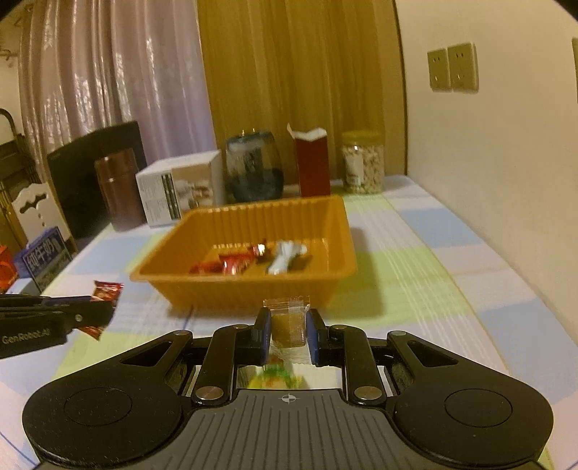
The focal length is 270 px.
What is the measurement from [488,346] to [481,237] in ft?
0.82

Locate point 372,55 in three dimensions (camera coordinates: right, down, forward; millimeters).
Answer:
(213, -486, 524)

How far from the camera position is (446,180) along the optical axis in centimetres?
48.8

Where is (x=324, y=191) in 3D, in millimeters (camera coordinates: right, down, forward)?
(80, -128, 576)

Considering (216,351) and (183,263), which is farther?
(183,263)

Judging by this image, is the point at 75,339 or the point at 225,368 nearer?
the point at 225,368

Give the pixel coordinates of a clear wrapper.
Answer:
[288, 322]

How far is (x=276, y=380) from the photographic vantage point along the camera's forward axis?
0.22 metres

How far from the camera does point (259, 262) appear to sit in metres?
0.41

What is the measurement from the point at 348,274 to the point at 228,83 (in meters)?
0.57

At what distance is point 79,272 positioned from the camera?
44.5cm

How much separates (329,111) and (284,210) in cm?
34.5

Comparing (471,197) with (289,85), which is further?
(289,85)

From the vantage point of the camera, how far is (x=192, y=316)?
321 millimetres

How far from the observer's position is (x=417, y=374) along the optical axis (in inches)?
2.40

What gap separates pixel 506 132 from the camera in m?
0.27

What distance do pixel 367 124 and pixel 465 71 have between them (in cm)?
32.6

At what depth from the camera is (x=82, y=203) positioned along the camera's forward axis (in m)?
0.79
